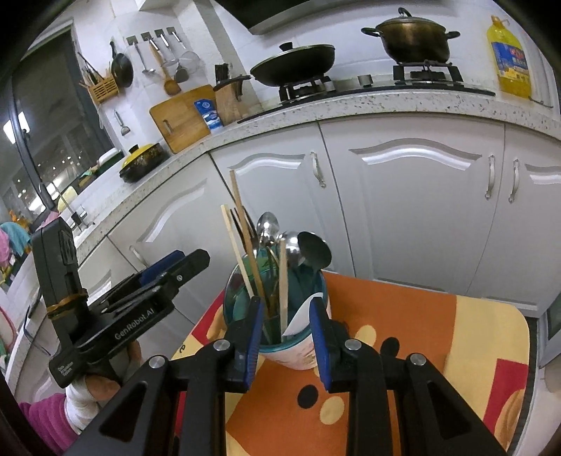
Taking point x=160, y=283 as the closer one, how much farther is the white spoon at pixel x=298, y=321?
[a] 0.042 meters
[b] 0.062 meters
[a] 0.042 meters
